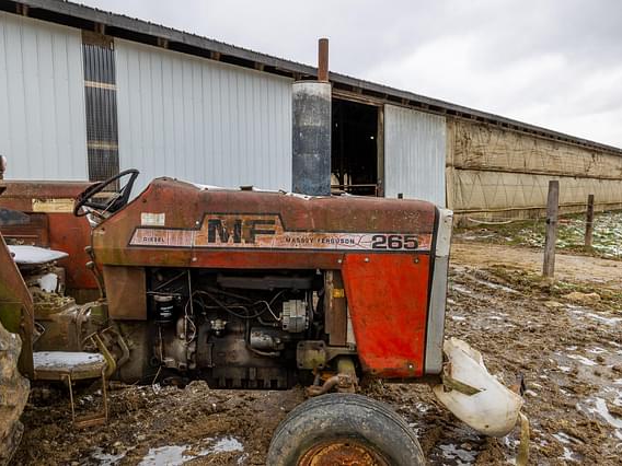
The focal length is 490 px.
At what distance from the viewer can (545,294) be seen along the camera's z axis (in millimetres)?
5928

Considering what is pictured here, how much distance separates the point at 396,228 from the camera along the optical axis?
207 cm

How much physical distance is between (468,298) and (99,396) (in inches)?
165

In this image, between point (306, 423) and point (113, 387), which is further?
point (113, 387)

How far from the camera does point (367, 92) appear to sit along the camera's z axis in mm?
10159

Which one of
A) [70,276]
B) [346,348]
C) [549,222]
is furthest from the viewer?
[549,222]

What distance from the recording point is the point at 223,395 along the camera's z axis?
2.97 meters

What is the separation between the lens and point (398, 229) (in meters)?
2.07

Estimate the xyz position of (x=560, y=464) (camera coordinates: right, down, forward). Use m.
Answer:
(1.16, 1.08, 2.32)

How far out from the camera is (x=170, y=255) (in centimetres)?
202

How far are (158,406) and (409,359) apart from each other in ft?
5.07

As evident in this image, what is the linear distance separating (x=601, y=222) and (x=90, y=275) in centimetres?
1686

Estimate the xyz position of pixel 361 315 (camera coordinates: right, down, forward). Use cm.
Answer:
(22, 35, 209)

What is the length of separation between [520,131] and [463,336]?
44.4ft

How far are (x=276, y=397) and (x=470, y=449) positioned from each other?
1140mm

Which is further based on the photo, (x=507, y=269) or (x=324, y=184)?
(x=507, y=269)

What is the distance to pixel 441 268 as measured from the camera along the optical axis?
209 centimetres

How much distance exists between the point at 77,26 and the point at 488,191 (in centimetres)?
1209

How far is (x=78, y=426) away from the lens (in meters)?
2.01

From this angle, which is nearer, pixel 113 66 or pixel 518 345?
pixel 518 345

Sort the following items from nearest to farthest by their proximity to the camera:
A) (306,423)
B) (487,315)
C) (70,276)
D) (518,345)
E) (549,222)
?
(306,423)
(70,276)
(518,345)
(487,315)
(549,222)

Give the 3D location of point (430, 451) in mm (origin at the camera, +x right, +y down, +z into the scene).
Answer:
(583, 1064, 2399)

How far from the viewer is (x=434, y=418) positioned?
8.98ft
